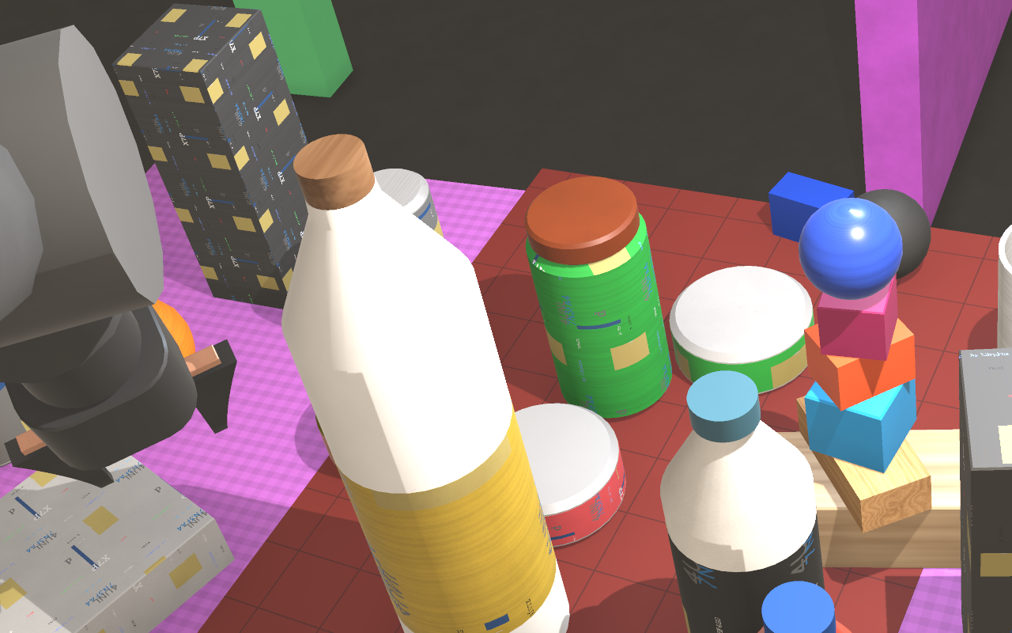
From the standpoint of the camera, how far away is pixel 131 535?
86.6 cm

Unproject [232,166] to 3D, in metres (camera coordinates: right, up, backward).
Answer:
(-0.173, 0.095, -0.968)

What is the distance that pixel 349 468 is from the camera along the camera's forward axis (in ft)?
2.265

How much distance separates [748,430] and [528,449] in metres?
0.236

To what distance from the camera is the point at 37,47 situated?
19.76 inches

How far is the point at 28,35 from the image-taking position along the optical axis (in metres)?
3.221

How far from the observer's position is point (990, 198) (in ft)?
7.277

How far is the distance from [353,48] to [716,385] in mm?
2351

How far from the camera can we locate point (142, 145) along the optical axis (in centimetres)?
280.1

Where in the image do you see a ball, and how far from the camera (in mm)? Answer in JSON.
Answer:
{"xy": [850, 248], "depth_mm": 664}

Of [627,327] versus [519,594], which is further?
[627,327]

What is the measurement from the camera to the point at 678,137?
2.483m

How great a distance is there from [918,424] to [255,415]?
1.346ft

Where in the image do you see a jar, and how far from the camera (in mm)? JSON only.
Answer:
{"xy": [598, 295], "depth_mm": 839}

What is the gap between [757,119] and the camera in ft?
8.126

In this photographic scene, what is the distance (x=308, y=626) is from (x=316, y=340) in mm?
259

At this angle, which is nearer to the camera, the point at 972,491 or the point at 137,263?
the point at 137,263

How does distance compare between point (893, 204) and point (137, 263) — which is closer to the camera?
point (137, 263)

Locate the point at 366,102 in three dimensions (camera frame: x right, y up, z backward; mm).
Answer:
(-252, 386, -2754)
